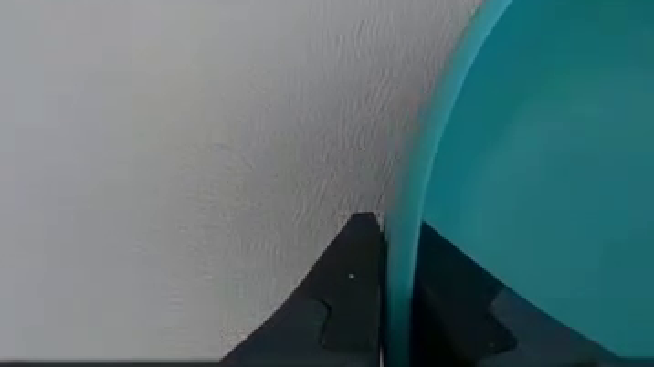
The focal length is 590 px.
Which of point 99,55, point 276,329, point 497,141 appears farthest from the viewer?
point 99,55

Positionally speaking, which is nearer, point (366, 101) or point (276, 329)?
point (276, 329)

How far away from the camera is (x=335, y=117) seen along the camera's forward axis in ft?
0.536

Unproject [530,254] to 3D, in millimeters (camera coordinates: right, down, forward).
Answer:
(44, 15, 130)

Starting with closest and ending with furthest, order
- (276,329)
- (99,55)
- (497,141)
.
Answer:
1. (276,329)
2. (497,141)
3. (99,55)

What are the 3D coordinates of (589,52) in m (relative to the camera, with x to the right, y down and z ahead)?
(0.055, -0.027, 0.122)

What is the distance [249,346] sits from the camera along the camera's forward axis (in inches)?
2.54

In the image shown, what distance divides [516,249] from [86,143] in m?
0.109

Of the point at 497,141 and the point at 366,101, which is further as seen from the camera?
the point at 366,101

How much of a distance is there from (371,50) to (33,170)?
9.5 cm

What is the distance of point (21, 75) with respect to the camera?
0.152 m

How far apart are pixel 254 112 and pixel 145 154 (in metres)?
0.031

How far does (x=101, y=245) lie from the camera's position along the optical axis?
0.157 meters

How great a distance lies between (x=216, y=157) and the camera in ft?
0.523

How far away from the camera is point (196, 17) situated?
0.157 m

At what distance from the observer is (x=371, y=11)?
0.163 meters

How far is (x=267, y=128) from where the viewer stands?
0.161m

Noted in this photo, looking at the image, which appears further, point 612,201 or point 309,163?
point 309,163

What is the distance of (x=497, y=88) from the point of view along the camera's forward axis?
119mm

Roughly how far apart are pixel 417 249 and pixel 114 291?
0.327 ft

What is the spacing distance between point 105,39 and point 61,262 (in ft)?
0.193

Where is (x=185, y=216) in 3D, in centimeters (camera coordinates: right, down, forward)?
(-3.7, 0.8, 15.9)
